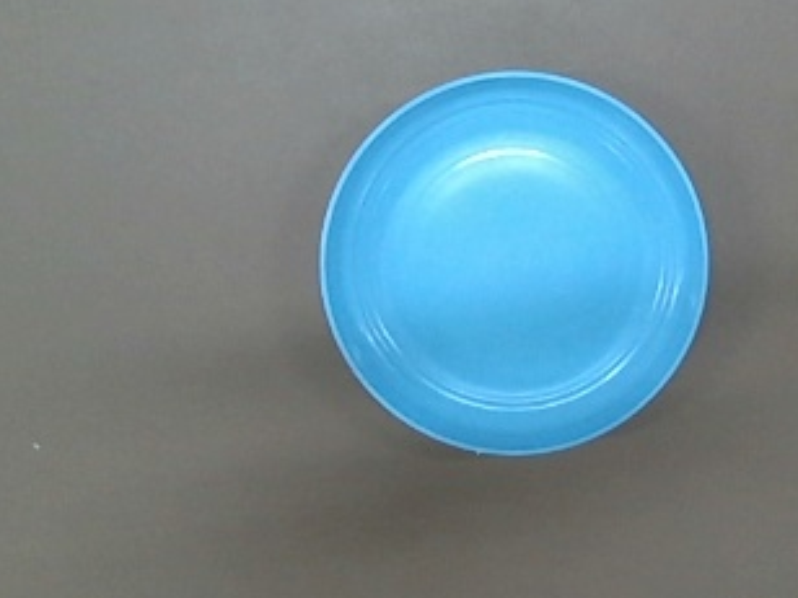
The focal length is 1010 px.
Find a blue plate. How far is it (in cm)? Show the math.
Pixel: (514, 262)
Opposite edges: (319, 264), (708, 264)
Apparent span = 708 − 319 = 389 px
Real span ≈ 19.8 cm
Distance = focal length × real span ÷ apparent span = 1010 × 19.8 ÷ 389 = 51.4 cm
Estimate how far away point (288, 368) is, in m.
0.541
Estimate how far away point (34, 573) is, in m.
0.552
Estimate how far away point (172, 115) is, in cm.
52.2
